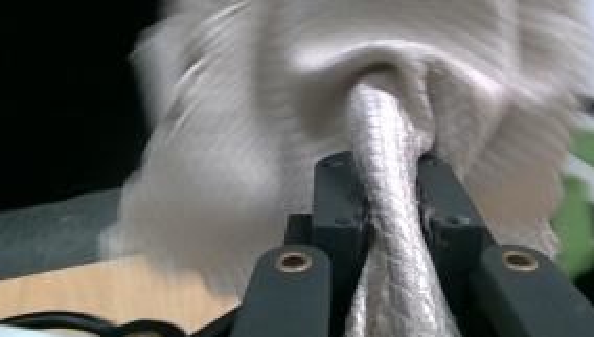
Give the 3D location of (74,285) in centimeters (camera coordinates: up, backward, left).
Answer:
(-8.4, -34.2, 15.9)

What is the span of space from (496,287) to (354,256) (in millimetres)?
23

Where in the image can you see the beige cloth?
[360, 51]

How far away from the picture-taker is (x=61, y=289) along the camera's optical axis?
33.9cm

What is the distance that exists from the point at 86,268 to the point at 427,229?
0.34 m

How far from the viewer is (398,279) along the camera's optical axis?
0.239ft

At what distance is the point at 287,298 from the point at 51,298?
12.80 inches

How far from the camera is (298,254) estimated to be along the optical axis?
72 millimetres

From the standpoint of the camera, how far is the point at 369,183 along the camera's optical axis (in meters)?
0.08

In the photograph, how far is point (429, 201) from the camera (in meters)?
0.08

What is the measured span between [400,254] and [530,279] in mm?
20

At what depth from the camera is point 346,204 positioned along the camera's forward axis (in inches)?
3.17

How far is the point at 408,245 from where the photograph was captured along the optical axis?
0.07 meters

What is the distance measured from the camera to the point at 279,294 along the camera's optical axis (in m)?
0.06

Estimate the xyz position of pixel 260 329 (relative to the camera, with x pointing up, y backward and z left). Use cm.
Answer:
(-2.0, -5.8, 0.4)
